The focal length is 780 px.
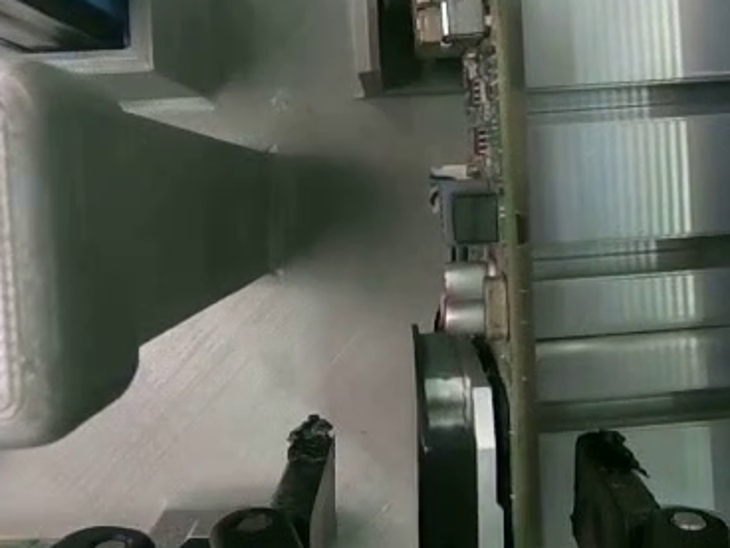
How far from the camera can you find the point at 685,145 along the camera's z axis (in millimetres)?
193

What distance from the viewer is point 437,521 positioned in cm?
12.3

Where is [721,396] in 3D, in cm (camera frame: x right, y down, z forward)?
(9.2, 3.2, 19.9)

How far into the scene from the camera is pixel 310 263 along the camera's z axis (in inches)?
7.73

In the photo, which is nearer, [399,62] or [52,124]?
[52,124]

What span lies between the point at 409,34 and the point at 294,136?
4.3 cm

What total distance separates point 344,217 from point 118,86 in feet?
0.198

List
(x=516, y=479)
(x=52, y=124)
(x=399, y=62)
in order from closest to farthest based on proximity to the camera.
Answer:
(x=52, y=124), (x=516, y=479), (x=399, y=62)

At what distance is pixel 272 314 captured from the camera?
198 millimetres

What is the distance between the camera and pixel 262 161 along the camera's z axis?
0.615 feet

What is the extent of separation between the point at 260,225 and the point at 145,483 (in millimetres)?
74

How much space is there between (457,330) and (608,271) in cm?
8.2

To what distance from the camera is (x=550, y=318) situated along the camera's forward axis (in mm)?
200

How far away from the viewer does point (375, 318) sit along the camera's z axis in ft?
0.646

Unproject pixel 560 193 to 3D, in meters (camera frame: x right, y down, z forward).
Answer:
(0.050, -0.021, 0.197)

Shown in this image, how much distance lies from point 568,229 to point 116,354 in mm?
150

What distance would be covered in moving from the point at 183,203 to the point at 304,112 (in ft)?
0.315

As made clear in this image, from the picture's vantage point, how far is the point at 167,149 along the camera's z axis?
0.308 ft

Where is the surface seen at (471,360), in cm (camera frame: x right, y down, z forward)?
(1.7, 1.4, 12.6)

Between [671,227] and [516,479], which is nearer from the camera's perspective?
[516,479]

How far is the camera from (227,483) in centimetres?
20.3

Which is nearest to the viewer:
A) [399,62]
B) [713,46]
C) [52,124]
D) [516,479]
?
[52,124]

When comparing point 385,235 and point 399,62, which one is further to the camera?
point 385,235
